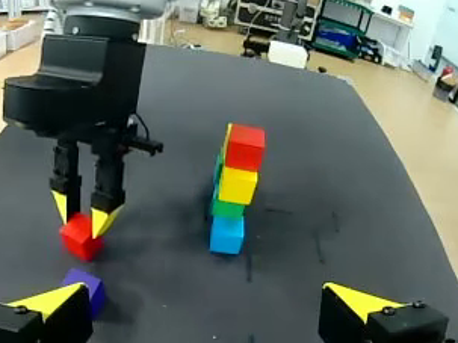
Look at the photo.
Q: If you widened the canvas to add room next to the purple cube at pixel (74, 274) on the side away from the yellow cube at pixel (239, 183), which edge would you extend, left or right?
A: left
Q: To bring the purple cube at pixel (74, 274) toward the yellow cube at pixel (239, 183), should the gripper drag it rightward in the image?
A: yes
